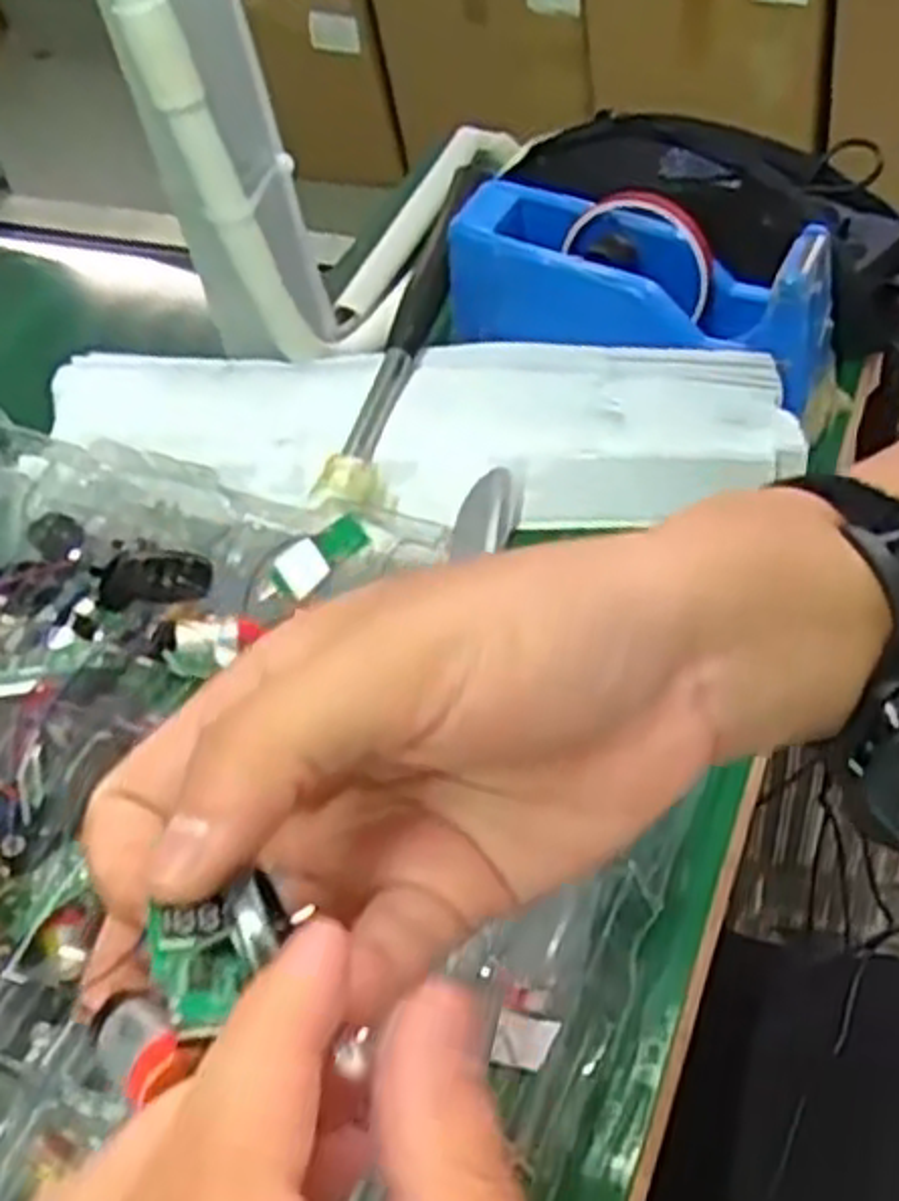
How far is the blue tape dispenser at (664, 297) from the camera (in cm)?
62.7
